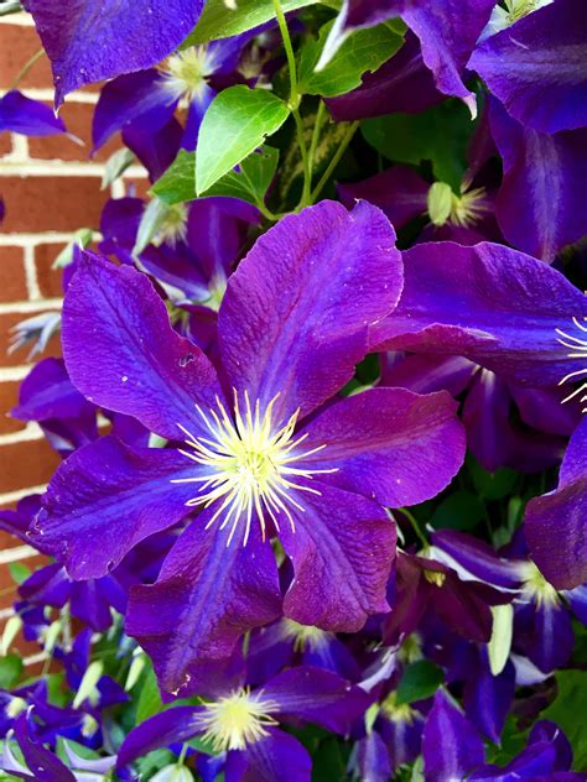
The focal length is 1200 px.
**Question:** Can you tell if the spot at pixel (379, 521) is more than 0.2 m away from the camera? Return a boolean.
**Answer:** True

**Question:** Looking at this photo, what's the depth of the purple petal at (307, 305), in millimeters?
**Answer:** About 293 mm.

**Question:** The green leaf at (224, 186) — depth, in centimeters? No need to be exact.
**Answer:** About 34 cm.

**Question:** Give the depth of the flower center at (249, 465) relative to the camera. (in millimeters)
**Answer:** About 320 mm.

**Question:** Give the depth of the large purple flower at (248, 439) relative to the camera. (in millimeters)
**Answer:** About 320 mm.

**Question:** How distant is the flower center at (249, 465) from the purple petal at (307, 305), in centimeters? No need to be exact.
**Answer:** About 5 cm.

